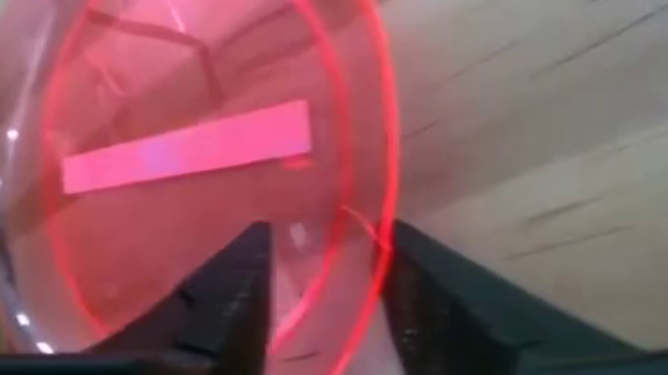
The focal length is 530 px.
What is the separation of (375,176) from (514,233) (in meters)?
0.027

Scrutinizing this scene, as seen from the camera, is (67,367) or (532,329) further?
(532,329)

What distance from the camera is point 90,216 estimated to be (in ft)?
0.479

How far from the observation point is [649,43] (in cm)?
8.5

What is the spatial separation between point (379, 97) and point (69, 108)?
0.100 metres

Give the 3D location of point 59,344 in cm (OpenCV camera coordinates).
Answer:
(-8.2, 4.7, 15.4)

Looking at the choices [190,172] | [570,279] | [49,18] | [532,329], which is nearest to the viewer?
[532,329]

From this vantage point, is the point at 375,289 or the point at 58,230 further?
the point at 58,230

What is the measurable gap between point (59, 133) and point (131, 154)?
3.4 cm

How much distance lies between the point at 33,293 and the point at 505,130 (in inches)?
5.73

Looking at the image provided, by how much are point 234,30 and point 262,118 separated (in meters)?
0.023

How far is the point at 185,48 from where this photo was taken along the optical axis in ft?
0.419

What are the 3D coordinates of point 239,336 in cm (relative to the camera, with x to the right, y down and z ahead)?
(-1.2, 1.9, 6.8)

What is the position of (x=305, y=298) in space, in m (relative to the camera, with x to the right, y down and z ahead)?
(-0.006, 0.023, 0.112)

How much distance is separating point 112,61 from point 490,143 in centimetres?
10.4

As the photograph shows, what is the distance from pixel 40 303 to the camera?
6.23 inches

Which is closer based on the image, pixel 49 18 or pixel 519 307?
pixel 519 307

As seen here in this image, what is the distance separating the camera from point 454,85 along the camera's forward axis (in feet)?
0.329

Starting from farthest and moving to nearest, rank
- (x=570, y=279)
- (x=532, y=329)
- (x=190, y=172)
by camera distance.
(x=190, y=172)
(x=570, y=279)
(x=532, y=329)

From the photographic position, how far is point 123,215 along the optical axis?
0.139 meters

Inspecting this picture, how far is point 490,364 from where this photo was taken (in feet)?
0.229

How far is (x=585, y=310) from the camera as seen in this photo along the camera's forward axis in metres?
0.089

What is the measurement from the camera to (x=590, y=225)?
0.091 m
